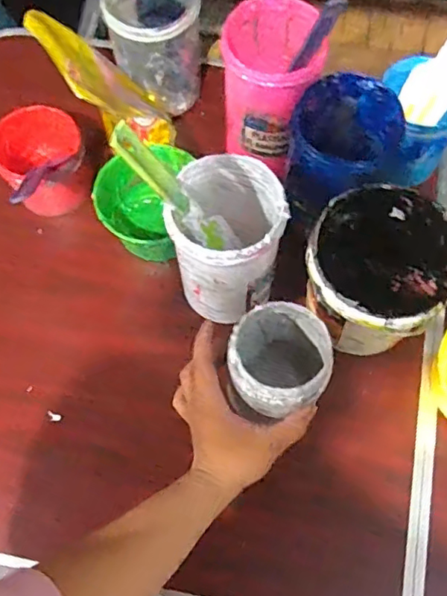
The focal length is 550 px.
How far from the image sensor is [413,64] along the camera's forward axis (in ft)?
1.892

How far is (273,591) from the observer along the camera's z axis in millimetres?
477

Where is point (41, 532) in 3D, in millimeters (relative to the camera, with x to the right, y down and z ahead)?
(-176, 226, 518)

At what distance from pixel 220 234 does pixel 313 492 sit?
257 millimetres

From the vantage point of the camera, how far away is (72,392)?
546 millimetres

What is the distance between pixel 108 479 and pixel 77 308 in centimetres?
18.2

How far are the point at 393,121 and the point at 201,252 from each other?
24.3 centimetres

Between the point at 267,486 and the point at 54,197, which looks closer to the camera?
the point at 267,486

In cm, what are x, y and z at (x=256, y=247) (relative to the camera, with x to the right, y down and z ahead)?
(2.6, -3.8, 43.4)

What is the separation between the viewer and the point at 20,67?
26.82 inches

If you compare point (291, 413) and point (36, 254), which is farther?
point (36, 254)

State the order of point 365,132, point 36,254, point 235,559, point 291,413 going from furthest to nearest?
point 36,254
point 365,132
point 235,559
point 291,413

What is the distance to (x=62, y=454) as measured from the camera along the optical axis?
53.9 centimetres

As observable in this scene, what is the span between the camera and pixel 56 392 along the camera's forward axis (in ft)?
1.779

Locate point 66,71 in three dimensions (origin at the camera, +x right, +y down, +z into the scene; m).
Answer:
(-0.131, -0.188, 0.479)

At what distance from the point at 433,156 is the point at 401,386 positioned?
0.237 meters

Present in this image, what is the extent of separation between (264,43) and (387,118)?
0.141 m

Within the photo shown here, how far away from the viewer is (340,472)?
516 millimetres

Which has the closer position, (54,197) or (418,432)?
(418,432)

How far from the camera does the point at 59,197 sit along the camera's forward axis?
622 mm

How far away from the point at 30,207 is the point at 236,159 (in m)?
0.263

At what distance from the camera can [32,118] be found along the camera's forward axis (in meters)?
0.580

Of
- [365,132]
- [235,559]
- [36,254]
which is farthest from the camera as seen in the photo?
[36,254]
